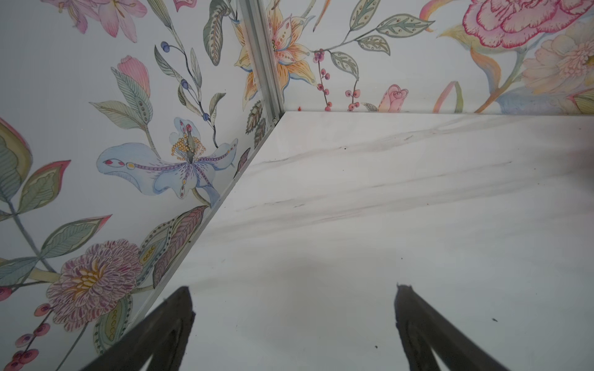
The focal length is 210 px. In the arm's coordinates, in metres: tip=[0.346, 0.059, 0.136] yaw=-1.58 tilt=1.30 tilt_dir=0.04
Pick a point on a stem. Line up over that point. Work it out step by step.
Stem: pixel (87, 322)
Where the gripper would land: (317, 356)
Error right in the picture ≈ -0.254 m
Error up in the picture ≈ 0.034 m
Picture right, in the arm's axes = (cos(yaw), sin(yaw)) = (cos(-1.58), sin(-1.58)) = (-0.009, -1.000)
Picture up, in the arm's axes = (-sin(yaw), cos(yaw)) = (1.000, -0.009)
Move = error right · picture right + error up · picture up = -0.254 · (-0.009, -1.000) + 0.034 · (1.000, -0.009) = (0.036, 0.254) m
Goal = tip + move = (0.346, 0.059) + (0.036, 0.254) = (0.382, 0.313) m
Distance to move = √(0.036² + 0.254²) = 0.257 m
Lined up already (within 0.02 m)? 0.257 ≥ 0.02, so no
